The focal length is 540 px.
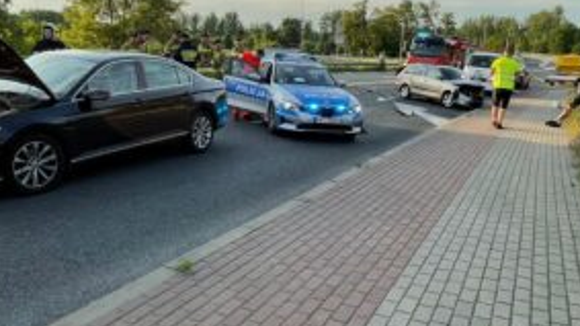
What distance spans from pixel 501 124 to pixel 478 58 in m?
10.7

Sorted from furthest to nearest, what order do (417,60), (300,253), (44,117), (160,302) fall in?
1. (417,60)
2. (44,117)
3. (300,253)
4. (160,302)

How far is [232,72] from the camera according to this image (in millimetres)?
12861

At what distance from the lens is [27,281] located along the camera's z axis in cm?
398

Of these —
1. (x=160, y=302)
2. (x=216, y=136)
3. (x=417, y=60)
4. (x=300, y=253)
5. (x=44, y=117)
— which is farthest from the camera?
(x=417, y=60)

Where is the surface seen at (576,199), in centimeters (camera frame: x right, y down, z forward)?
(385, 49, 712)

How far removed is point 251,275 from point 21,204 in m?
3.00

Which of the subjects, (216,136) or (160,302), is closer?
(160,302)

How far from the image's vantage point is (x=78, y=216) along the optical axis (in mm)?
5476

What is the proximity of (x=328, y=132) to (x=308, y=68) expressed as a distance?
2010mm

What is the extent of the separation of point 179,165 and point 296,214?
281 centimetres

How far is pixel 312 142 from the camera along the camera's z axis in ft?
35.0

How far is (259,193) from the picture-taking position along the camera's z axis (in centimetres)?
679

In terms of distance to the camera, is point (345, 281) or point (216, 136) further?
point (216, 136)

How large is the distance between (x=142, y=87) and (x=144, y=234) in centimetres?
314

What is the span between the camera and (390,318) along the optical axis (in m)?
3.62

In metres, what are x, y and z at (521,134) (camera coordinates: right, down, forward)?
(5.82, -0.72, 13.36)

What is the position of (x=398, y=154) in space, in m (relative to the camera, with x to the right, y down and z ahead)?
(1.99, -0.15, 9.76)

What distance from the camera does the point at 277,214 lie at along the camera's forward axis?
5.78m

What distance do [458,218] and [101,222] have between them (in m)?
3.81

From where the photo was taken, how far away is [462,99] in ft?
65.1

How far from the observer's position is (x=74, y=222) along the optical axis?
17.3 feet

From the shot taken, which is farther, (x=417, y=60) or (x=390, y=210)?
(x=417, y=60)
